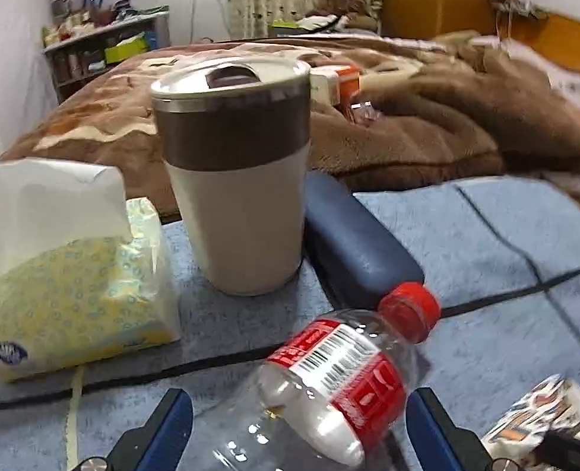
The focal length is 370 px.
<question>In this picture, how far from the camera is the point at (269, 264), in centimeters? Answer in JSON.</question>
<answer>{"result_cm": 21.5}</answer>
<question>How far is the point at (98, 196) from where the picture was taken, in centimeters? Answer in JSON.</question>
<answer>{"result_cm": 17.3}</answer>
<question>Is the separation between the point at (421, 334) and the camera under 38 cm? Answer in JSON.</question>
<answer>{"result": true}</answer>
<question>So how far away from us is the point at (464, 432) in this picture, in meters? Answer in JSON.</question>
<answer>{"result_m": 0.081}</answer>
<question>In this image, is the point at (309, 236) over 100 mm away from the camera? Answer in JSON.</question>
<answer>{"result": true}</answer>
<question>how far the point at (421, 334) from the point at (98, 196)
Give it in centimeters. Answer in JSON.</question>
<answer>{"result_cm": 18.3}</answer>
